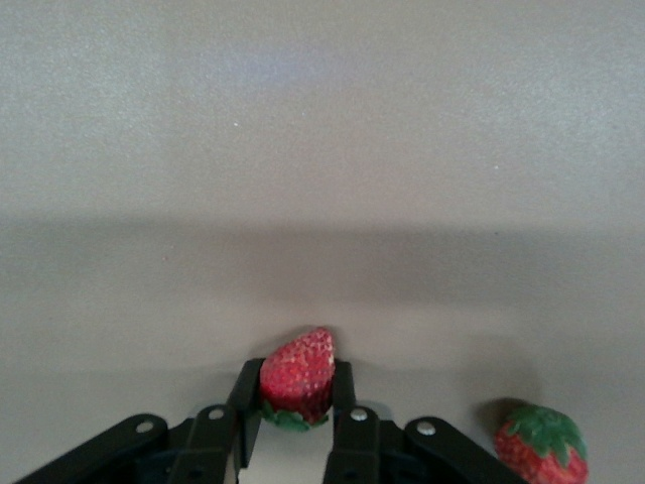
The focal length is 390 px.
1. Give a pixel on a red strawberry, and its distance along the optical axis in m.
column 297, row 385, 0.136 metres
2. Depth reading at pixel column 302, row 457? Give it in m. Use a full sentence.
The depth of pixel column 302, row 457 is 0.165 metres.
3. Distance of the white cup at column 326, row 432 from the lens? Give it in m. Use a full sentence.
This photo doesn't show any white cup.
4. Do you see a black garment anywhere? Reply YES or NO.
NO
